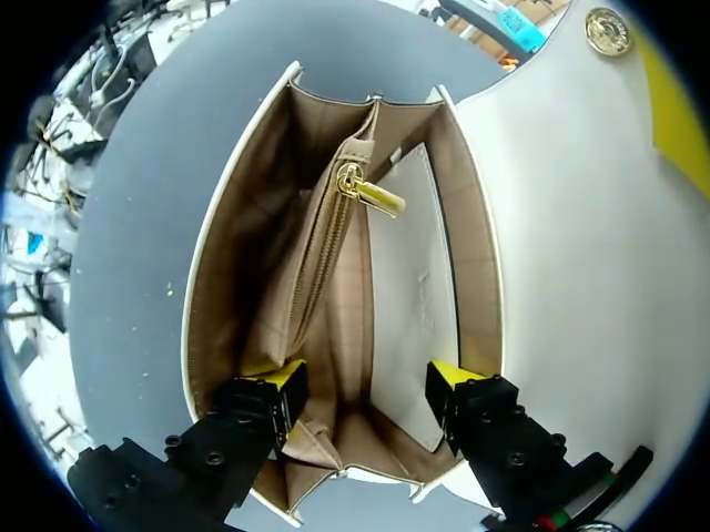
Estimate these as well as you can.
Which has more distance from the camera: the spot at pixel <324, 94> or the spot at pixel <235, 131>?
spot at pixel <324, 94>

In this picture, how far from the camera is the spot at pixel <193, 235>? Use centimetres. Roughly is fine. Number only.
14

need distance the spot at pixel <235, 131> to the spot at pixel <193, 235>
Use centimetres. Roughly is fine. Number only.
10

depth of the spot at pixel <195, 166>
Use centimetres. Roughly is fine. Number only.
14

